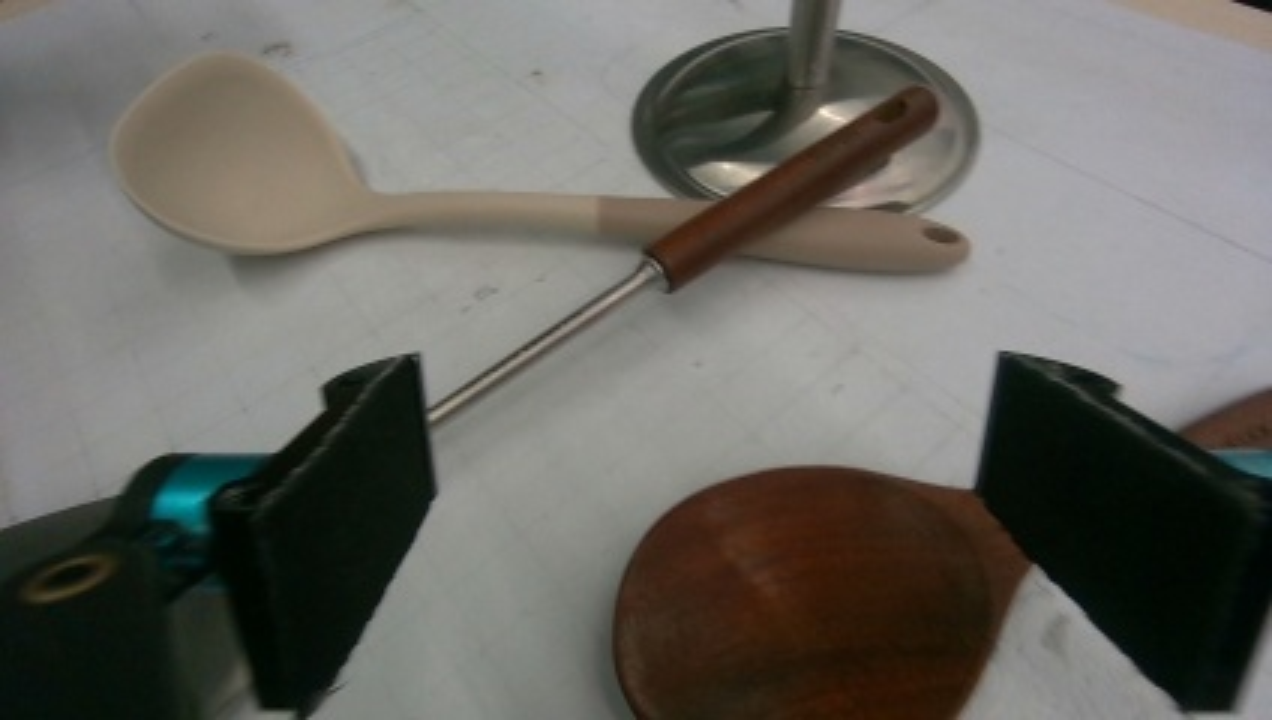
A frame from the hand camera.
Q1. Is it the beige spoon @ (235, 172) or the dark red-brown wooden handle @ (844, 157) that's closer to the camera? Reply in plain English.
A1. Of the beige spoon @ (235, 172) and the dark red-brown wooden handle @ (844, 157), nearest the camera position is the dark red-brown wooden handle.

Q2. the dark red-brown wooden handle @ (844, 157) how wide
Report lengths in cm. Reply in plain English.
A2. The real width of the dark red-brown wooden handle @ (844, 157) is roughly 1.7cm.

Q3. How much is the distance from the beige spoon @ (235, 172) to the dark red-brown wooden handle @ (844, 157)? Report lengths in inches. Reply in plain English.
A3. The straight-line distance between the beige spoon @ (235, 172) and the dark red-brown wooden handle @ (844, 157) is 9.1in.

